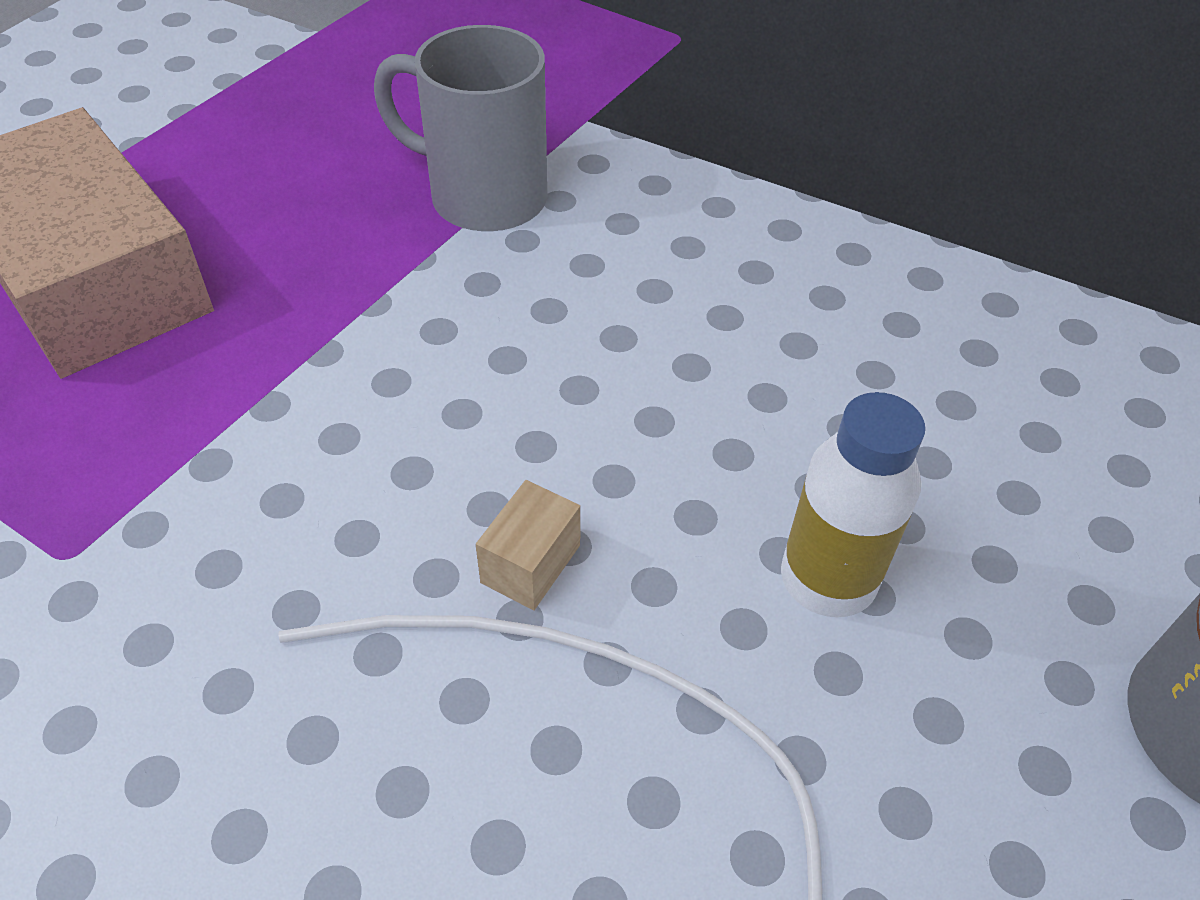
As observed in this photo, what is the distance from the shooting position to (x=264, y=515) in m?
0.479

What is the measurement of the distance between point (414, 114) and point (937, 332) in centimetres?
36.2

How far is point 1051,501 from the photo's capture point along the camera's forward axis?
0.494 m

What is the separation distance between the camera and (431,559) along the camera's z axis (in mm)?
466

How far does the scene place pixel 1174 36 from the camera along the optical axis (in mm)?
771

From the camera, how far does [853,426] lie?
383 mm

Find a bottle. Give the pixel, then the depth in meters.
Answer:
[854, 506], 0.394 meters

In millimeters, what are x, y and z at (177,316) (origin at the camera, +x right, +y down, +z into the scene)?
(-223, -70, 549)

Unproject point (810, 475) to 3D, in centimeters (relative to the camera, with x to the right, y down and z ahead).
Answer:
(8.3, 1.0, 40.9)

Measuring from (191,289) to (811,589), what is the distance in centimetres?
35.0

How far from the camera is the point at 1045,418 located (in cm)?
52.7

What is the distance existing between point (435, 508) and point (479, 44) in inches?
10.96

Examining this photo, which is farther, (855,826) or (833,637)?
(833,637)

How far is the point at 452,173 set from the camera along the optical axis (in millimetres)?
584

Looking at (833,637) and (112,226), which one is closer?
(833,637)

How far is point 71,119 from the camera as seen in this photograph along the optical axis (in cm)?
57.6

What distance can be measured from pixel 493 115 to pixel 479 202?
57 mm

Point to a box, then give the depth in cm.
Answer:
(89,245), 51.0 cm

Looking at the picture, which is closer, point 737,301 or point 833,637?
point 833,637
